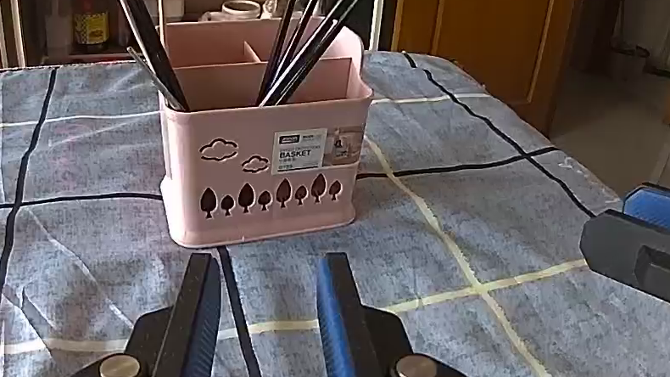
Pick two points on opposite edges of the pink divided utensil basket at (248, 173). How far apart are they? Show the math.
Actual size: about 14.2 cm
Edges: (163, 134), (363, 131)
Size in pixels = sqrt((363 - 163)^2 + (134 - 131)^2) = 200 px
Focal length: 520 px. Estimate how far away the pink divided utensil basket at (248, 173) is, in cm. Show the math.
Distance from the camera = focal length * actual size / size in pixels = 520 * 14.2 / 200 = 36.9 cm
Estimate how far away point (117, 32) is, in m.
1.631
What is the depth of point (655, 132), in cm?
225.0
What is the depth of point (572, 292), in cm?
33.2
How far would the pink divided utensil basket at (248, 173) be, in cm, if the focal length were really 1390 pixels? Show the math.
Distance from the camera = focal length * actual size / size in pixels = 1390 * 14.2 / 200 = 98.7 cm
